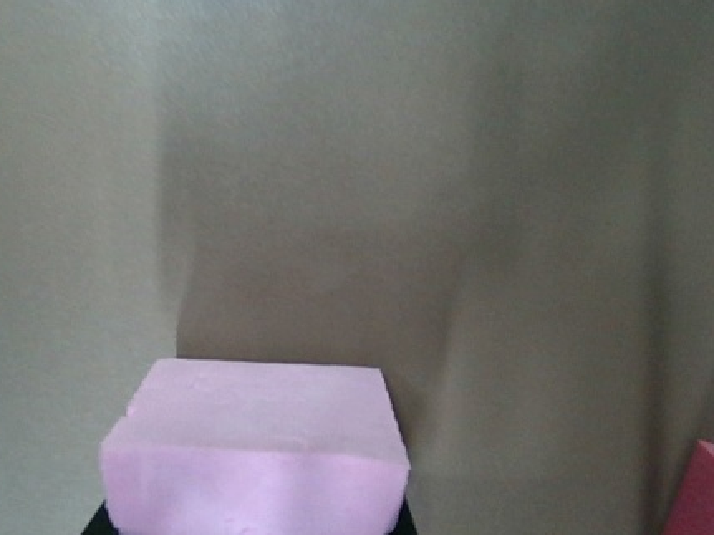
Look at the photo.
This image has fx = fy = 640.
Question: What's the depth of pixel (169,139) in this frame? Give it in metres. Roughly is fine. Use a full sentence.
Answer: Pixel (169,139) is at a depth of 0.18 metres.

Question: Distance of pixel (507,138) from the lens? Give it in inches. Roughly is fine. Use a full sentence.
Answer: Pixel (507,138) has a depth from the camera of 7 inches.

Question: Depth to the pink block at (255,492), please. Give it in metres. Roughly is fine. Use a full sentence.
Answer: The camera sees the pink block at (255,492) at a depth of 0.12 metres.

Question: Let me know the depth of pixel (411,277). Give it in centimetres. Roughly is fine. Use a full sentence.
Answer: In camera coordinates, pixel (411,277) has a depth of 19 centimetres.

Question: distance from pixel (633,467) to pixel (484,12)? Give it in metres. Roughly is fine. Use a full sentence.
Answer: The estimated distance from pixel (484,12) to pixel (633,467) is 0.14 metres.

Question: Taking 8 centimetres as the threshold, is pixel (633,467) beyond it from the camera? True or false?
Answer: true

